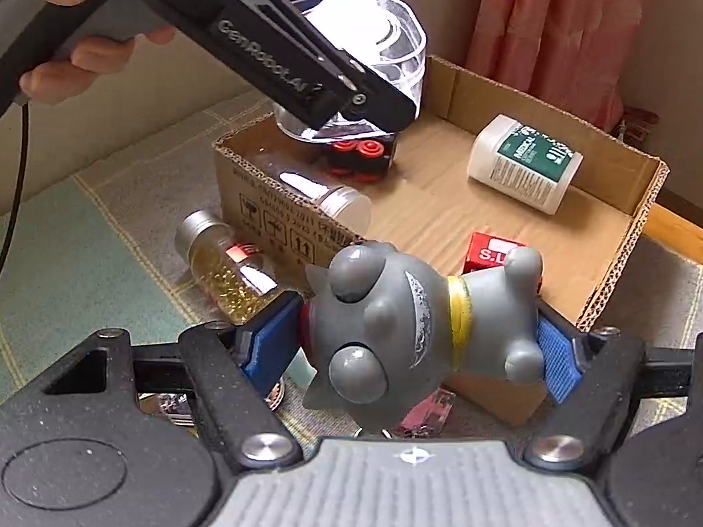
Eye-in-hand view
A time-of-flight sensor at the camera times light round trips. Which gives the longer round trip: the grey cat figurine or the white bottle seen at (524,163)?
The white bottle.
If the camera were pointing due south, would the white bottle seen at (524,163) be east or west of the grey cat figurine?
West.
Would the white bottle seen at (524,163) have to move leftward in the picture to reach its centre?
Yes.
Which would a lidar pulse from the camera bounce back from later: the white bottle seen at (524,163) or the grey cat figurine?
The white bottle.
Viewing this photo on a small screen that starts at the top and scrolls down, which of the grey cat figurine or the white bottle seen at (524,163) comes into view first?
The white bottle.
